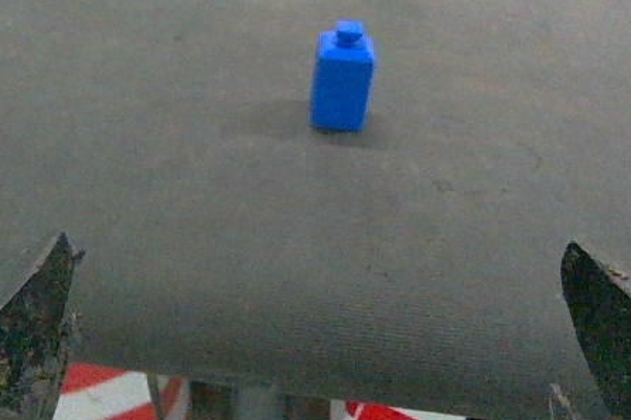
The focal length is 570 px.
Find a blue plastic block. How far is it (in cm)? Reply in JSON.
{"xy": [347, 58], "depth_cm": 46.0}
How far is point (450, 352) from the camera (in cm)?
33.8
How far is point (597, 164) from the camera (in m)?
0.48
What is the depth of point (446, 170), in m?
0.46
